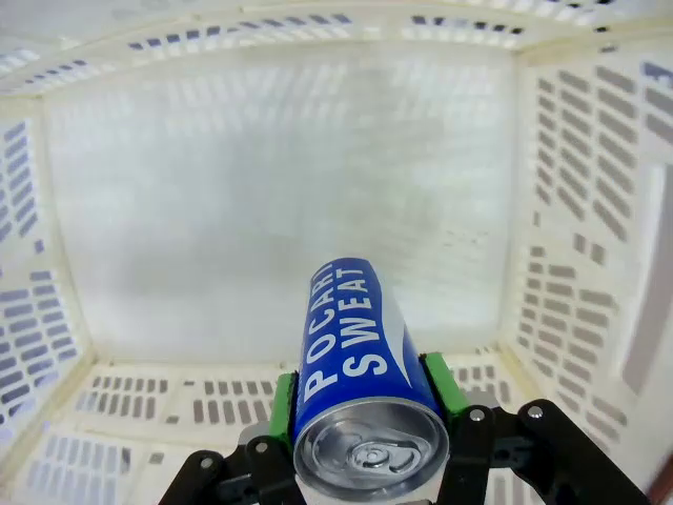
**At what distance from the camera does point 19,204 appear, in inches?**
Its depth is about 8.0 in.

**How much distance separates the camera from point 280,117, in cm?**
The camera is 23.4 cm from point 280,117.

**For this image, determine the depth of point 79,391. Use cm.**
The depth is 25.3 cm.

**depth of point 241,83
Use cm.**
Depth: 22.3 cm.

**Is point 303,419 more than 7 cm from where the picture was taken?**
Yes

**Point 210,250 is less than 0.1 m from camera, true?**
No

